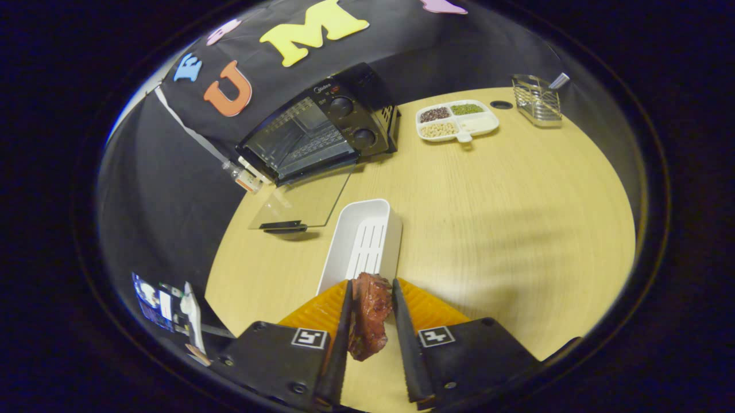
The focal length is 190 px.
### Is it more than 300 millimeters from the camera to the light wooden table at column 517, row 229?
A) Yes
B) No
B)

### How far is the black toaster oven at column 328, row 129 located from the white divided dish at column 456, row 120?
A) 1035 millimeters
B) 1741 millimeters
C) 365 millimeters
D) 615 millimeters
C)

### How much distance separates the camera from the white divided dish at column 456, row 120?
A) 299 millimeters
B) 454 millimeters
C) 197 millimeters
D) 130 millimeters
A)

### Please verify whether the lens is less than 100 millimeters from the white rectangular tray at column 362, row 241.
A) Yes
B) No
B)

